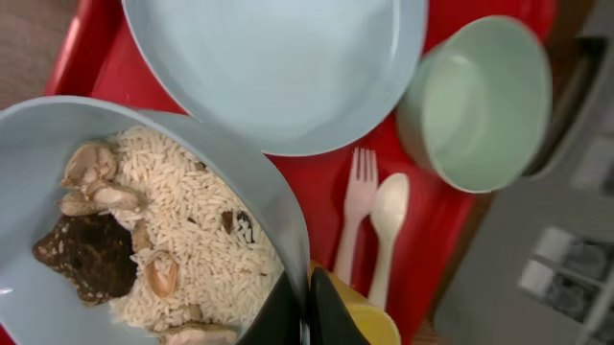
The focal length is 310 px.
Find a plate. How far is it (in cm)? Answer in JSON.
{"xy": [269, 66], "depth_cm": 20.2}
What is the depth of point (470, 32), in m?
0.210
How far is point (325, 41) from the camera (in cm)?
21.2
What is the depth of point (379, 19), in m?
0.222
